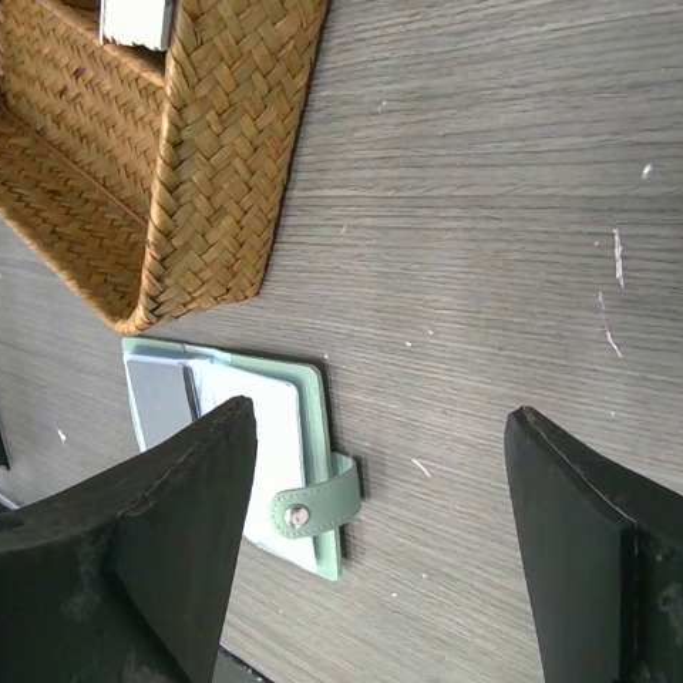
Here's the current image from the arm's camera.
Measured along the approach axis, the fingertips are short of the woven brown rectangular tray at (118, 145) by 7.7 in.
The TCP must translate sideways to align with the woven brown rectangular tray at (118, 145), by 5.4 in left.
